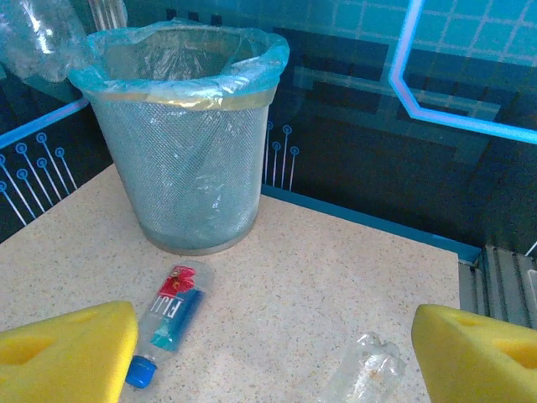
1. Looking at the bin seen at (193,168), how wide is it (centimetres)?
21.9 centimetres.
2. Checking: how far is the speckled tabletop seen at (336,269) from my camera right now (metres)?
0.519 metres.
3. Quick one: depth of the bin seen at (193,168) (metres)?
0.412 metres.
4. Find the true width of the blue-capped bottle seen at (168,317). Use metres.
0.055 metres.
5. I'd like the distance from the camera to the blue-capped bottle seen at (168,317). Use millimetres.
389 millimetres.
